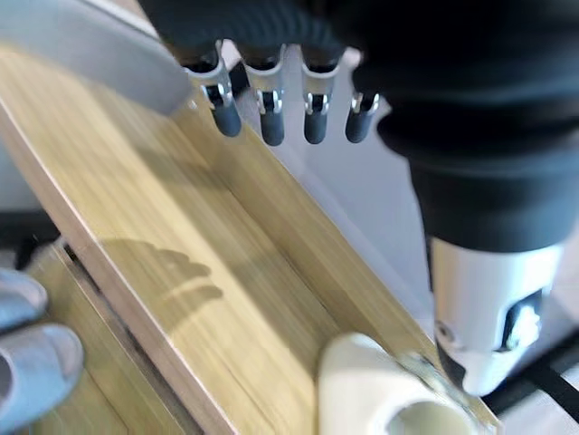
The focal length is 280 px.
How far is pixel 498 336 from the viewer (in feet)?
0.306

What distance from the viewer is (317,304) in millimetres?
423

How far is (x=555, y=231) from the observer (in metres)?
0.067

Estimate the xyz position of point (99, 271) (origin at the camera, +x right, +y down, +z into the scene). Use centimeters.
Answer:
(-12.2, 2.4, 17.6)

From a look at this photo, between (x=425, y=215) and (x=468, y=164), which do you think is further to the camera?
(x=425, y=215)

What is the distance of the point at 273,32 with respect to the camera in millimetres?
66

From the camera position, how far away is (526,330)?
89 millimetres

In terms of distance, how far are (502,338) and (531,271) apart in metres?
0.031

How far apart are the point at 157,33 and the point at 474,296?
0.379 feet

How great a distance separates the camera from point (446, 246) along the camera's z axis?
0.082 meters

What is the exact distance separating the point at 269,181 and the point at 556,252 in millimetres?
393

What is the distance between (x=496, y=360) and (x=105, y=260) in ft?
0.668

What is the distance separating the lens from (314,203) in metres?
0.434

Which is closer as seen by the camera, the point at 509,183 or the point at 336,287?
the point at 509,183

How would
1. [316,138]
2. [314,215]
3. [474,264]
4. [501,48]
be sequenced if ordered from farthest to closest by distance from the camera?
[314,215]
[316,138]
[474,264]
[501,48]

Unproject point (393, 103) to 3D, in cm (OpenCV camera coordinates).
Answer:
(2.2, -2.9, 6.5)

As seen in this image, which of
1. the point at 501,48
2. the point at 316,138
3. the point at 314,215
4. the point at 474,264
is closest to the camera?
the point at 501,48

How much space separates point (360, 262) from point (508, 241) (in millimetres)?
361

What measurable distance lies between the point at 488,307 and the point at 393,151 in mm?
57

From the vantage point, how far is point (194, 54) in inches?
3.98

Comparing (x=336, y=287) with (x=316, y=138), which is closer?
(x=316, y=138)

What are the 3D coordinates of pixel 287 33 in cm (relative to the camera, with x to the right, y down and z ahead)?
(-0.2, -4.6, 6.6)

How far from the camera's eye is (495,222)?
0.222ft
